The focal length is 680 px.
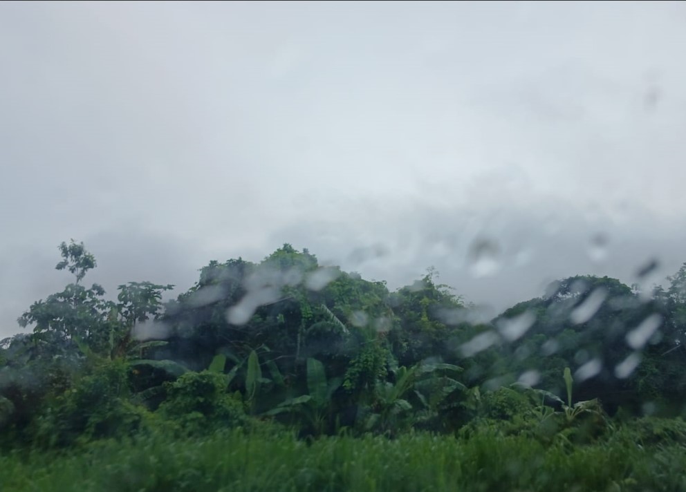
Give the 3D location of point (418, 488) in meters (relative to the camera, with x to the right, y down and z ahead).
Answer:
(0.86, 2.77, 7.81)

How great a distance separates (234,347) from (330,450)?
9.87 m

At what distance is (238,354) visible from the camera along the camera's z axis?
691 inches

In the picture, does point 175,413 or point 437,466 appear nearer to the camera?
point 437,466

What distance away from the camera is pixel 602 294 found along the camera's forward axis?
78.3ft

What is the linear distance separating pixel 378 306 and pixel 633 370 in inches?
340

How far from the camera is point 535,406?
17.1 m

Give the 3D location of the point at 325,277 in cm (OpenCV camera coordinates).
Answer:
(-47, 83, 1805)

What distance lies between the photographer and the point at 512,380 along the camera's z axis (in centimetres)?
2038

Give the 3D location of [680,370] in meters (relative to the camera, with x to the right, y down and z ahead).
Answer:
(10.09, 3.73, 20.44)

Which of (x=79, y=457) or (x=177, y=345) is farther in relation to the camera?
(x=177, y=345)

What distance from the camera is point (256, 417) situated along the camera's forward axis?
14250 millimetres

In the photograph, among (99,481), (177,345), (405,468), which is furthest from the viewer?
(177,345)

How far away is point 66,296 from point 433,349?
11.1 m

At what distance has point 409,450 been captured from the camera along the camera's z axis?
8781 millimetres

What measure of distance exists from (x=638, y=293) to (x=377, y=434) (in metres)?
11.9

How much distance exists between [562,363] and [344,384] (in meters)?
9.54

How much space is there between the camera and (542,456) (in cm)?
953

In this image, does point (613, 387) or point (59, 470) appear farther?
point (613, 387)

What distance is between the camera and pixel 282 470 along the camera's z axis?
292 inches

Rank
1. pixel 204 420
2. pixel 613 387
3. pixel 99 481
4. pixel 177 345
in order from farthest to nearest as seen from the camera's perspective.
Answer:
pixel 613 387 → pixel 177 345 → pixel 204 420 → pixel 99 481

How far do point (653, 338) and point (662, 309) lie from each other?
0.98 metres

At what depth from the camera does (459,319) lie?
23781 mm
